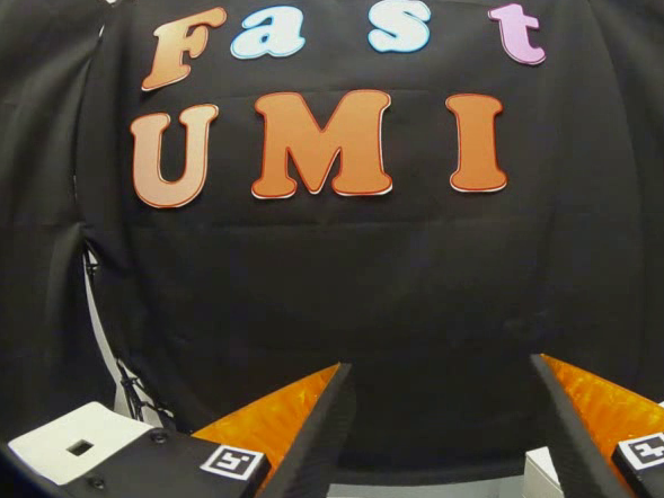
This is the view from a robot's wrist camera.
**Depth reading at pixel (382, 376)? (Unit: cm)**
Roughly 106.3 cm.

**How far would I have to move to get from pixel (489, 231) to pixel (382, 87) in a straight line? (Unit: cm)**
Roughly 59.8 cm.

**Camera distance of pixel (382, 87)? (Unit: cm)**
Roughly 101.0 cm.

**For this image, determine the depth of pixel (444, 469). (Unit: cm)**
Roughly 107.8 cm.

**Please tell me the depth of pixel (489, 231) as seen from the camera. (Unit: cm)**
Roughly 99.5 cm.

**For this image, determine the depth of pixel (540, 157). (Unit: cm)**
Roughly 97.0 cm.

